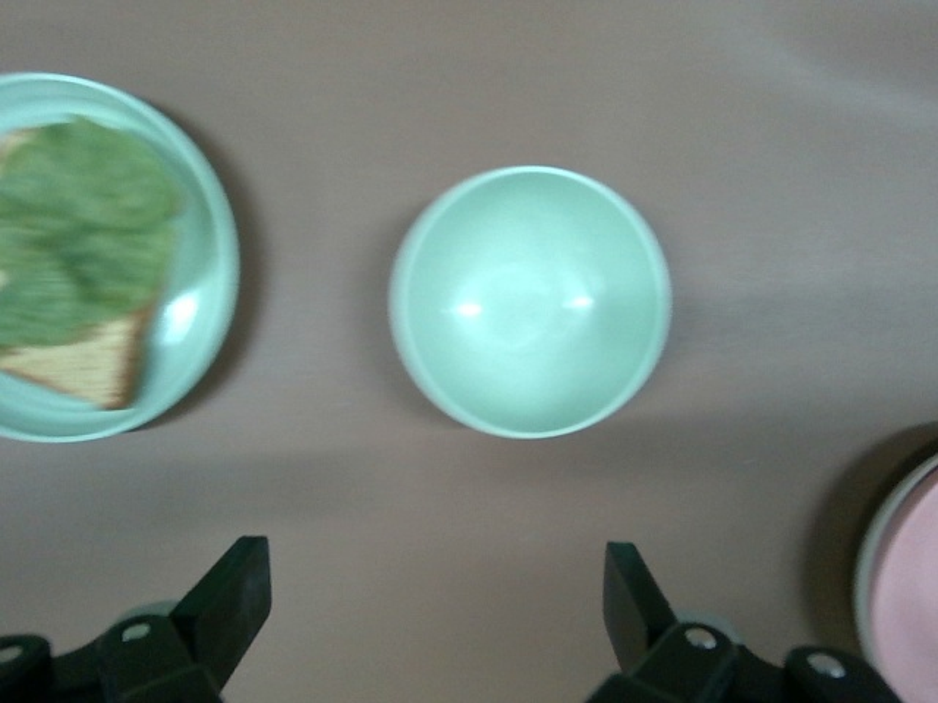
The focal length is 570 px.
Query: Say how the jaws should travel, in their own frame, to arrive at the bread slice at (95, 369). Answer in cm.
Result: Left by 19.7 cm, up by 4.3 cm, forward by 14.9 cm.
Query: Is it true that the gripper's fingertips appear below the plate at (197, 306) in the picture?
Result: Yes.
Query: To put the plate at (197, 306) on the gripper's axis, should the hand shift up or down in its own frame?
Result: Up.
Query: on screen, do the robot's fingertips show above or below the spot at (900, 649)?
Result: Above.
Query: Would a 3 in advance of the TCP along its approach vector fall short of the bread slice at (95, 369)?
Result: Yes.
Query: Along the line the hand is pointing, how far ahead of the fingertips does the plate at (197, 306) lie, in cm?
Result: 16.3 cm.
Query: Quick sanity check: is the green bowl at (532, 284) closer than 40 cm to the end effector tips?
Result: Yes.
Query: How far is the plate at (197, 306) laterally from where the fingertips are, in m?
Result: Left by 0.147 m.
